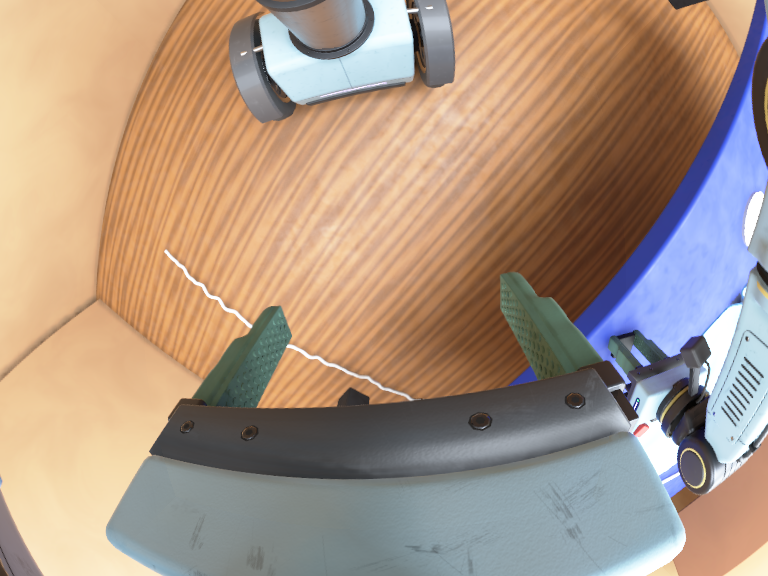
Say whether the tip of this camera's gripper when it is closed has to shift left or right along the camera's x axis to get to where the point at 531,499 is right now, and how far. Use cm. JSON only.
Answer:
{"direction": "right", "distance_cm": 2.0}

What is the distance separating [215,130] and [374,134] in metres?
0.609

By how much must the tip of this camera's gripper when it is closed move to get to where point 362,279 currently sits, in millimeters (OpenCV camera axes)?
(-85, -42, 1024)

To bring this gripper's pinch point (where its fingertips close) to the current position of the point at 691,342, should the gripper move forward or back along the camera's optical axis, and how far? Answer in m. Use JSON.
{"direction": "forward", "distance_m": 0.034}

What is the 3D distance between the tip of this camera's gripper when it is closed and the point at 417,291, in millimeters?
1042

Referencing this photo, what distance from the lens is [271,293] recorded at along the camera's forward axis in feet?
4.014

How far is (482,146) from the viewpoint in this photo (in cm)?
94.0

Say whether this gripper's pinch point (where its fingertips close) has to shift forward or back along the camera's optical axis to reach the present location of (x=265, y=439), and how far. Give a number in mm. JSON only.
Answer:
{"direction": "back", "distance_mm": 94}

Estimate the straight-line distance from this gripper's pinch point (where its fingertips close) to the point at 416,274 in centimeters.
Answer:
101.3

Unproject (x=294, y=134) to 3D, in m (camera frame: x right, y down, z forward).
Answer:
(-0.311, -0.533, 0.950)

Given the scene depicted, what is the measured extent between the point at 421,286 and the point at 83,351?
1747mm

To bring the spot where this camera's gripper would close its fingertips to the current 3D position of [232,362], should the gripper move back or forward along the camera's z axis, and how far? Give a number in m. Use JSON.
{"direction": "back", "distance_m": 0.041}

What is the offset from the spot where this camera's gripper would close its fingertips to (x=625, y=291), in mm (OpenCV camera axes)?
(317, -5, 169)

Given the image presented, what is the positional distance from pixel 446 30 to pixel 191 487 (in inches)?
31.60

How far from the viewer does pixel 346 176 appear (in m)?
1.011

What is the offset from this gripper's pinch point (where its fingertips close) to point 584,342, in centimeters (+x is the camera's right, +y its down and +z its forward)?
(6.1, 0.8, -6.9)

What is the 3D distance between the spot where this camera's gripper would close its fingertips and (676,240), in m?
0.414

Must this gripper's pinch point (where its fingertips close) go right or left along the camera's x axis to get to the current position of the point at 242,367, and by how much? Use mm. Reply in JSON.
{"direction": "left", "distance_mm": 59}

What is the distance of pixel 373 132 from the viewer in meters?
0.941

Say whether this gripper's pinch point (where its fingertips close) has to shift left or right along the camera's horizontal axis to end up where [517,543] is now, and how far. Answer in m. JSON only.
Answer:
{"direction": "right", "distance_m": 0.016}
